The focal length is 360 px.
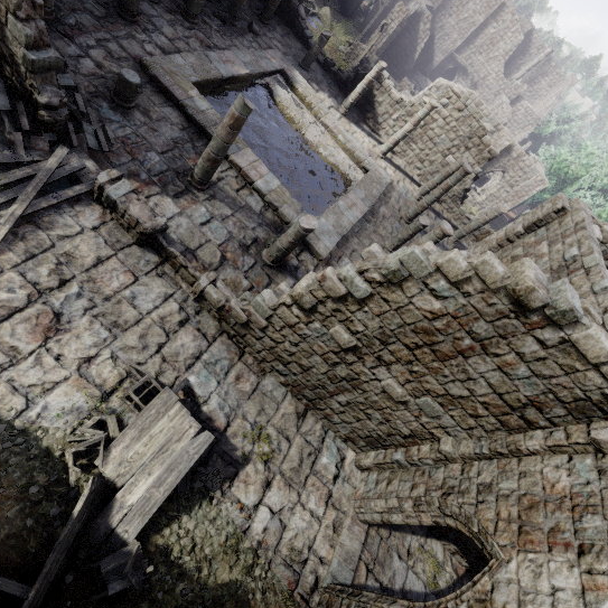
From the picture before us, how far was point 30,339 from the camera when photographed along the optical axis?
6.93 meters

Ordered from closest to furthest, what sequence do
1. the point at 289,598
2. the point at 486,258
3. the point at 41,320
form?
the point at 486,258 → the point at 41,320 → the point at 289,598

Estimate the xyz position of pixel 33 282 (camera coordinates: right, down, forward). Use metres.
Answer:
(-5.79, -0.46, 7.37)

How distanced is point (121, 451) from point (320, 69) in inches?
959

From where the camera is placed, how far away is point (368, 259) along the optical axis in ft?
23.8

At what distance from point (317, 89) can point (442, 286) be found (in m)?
19.2

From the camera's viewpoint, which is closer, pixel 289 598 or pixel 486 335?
pixel 486 335

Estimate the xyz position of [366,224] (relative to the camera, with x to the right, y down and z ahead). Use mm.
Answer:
(2976, -3848, 17316)

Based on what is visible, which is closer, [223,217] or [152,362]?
[152,362]

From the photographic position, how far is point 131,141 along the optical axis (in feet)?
34.7

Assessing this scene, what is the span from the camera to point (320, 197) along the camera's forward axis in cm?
1637

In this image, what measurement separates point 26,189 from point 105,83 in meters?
5.46

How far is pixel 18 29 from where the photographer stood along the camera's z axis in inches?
281

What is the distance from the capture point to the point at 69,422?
680 centimetres

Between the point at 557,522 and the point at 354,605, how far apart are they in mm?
4316

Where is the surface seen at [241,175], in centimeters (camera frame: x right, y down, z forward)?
(-233, -475, 1298)

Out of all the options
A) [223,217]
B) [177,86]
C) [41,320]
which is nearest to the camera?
[41,320]

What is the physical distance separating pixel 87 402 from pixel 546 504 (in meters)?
8.65

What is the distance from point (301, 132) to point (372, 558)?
17696mm

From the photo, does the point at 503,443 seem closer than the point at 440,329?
No

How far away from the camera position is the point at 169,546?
6.91 m

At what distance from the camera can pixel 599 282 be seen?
9.53m

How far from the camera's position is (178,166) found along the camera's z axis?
1133 cm
